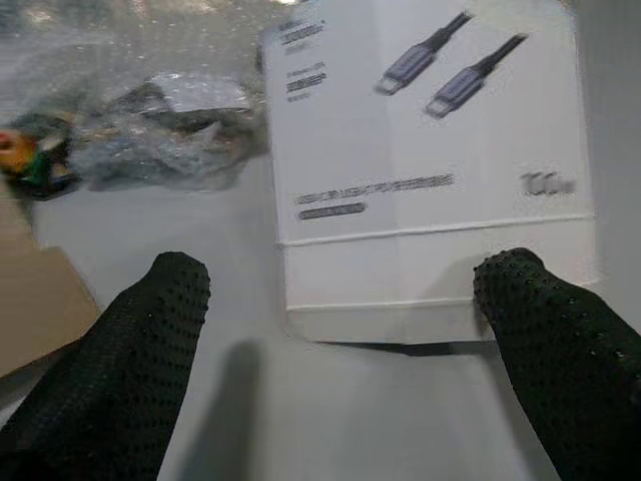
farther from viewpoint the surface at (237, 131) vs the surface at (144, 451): the surface at (237, 131)
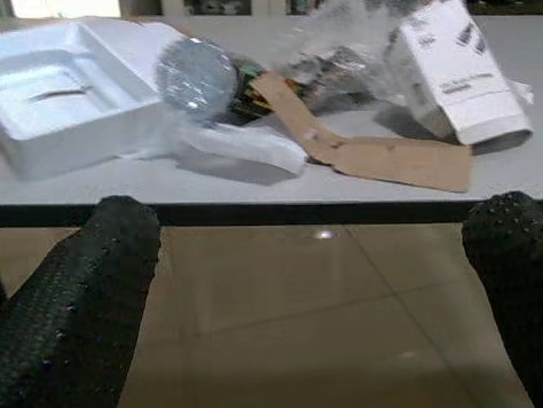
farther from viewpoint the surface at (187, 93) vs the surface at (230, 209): the surface at (187, 93)
